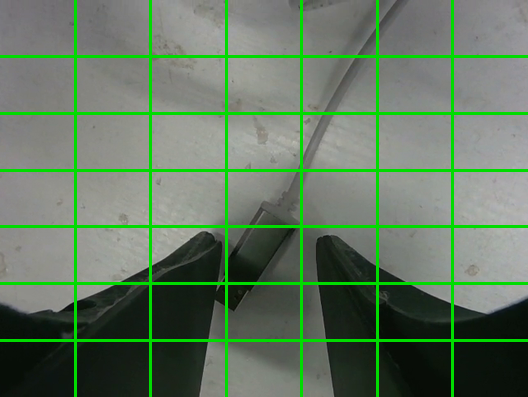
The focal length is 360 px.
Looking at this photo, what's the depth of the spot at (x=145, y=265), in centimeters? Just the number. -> 16.0
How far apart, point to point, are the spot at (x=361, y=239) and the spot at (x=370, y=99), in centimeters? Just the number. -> 5.9
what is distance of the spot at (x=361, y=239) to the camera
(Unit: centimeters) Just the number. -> 15.3
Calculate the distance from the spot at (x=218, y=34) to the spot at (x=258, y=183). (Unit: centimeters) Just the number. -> 6.5
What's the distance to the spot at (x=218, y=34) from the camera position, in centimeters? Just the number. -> 15.0
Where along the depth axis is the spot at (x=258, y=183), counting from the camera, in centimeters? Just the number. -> 15.4
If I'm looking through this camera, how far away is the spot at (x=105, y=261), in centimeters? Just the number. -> 16.2
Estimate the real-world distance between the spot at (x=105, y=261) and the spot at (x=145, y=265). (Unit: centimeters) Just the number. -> 1.8
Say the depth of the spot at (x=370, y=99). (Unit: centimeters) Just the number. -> 14.8
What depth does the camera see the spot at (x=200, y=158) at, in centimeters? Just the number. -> 15.5
